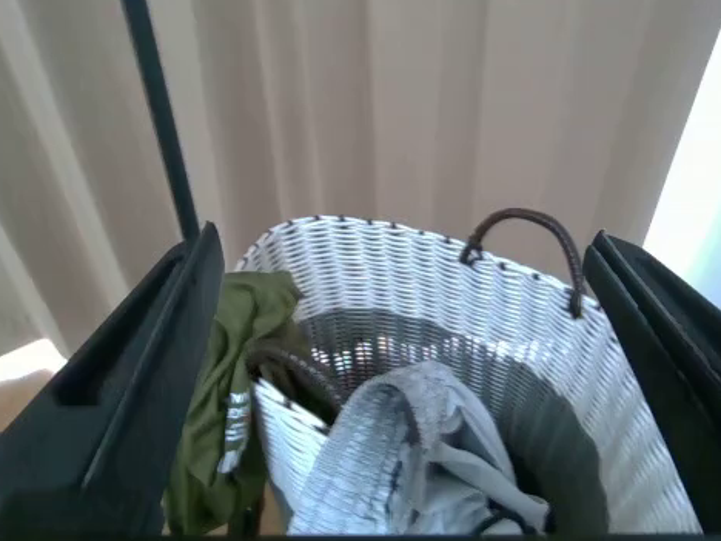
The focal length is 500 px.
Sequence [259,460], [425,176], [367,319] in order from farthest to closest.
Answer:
[425,176]
[367,319]
[259,460]

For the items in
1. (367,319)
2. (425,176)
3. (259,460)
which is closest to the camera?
(259,460)

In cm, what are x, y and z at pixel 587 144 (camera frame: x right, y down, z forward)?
(37.4, -20.8, 82.0)

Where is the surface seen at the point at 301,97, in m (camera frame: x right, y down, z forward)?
(-0.092, -0.266, 0.776)

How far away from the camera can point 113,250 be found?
2.937ft

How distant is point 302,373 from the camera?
1.293 ft

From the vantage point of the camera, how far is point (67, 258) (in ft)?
2.934

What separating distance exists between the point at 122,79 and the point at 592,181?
759mm

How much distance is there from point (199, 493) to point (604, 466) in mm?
373

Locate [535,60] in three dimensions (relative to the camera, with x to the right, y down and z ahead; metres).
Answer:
(0.267, -0.321, 0.762)

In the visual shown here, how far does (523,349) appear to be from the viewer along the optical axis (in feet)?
1.847

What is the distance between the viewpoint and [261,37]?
718mm

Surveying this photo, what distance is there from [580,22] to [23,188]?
897mm

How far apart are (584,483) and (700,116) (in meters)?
0.543

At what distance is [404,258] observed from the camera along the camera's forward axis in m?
0.613

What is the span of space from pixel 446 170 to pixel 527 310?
403 millimetres

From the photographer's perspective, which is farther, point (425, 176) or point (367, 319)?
point (425, 176)

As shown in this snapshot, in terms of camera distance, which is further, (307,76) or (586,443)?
(307,76)

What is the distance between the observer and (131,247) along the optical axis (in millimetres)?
890

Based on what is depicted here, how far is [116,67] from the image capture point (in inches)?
28.20

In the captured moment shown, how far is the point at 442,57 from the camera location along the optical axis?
2.531 ft

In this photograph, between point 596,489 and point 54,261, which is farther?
point 54,261

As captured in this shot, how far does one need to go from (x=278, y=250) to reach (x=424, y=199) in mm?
339
